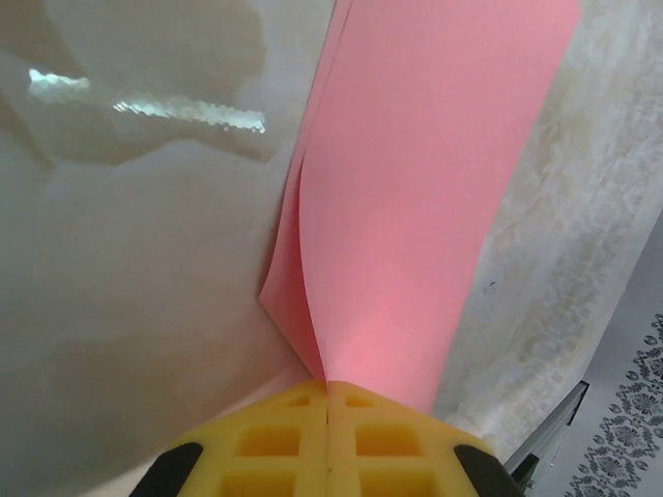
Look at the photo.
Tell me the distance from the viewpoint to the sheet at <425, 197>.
0.12 m
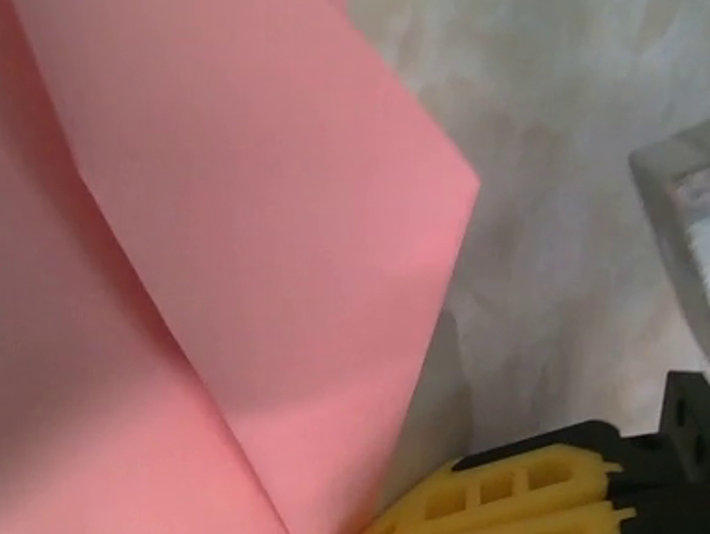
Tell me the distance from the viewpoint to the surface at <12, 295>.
0.10 m
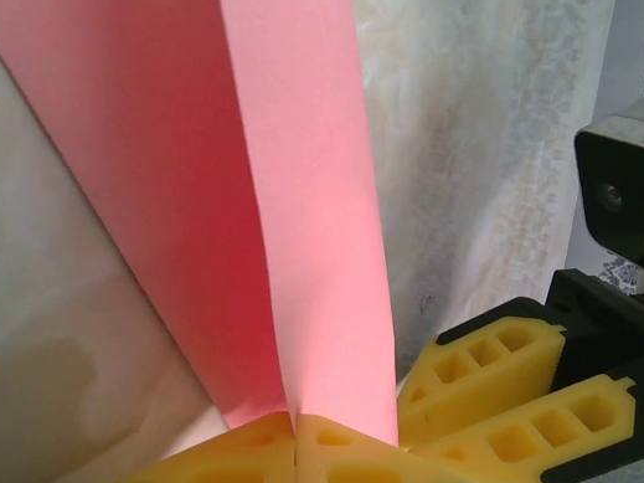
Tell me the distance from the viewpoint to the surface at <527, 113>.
0.28 m
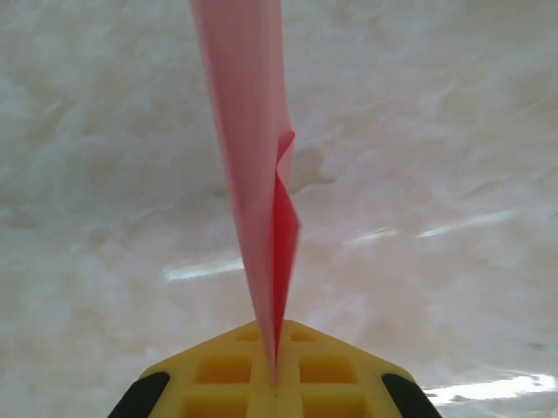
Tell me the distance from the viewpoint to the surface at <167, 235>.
0.23 m
